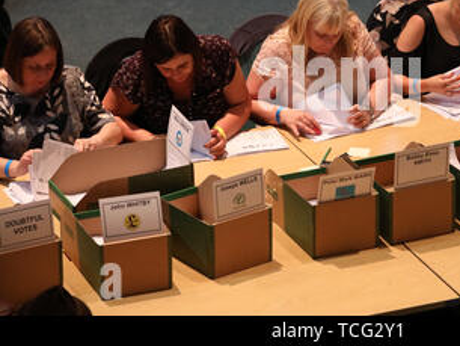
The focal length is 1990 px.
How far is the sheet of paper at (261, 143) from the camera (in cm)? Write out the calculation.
Edges: (226, 146), (285, 138)
True size ≈ 23.8 cm
Size in pixels = √((285 - 226)² + (146 - 138)²) = 60 px
Distance from the camera = focal length · true size / size in pixels = 1990 · 23.8 / 60 = 789.4 cm
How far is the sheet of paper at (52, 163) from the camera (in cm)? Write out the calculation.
Edges: (67, 143), (33, 194)
True size ≈ 21.1 cm
Size in pixels = √((67 - 33)² + (194 - 143)²) = 61 px
Distance from the camera = focal length · true size / size in pixels = 1990 · 21.1 / 61 = 688.3 cm
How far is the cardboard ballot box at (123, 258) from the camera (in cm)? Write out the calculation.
Edges: (74, 263), (172, 263)
True size ≈ 29.3 cm
Size in pixels = 172 - 74 = 98 px
Distance from the camera = focal length · true size / size in pixels = 1990 · 29.3 / 98 = 595.0 cm
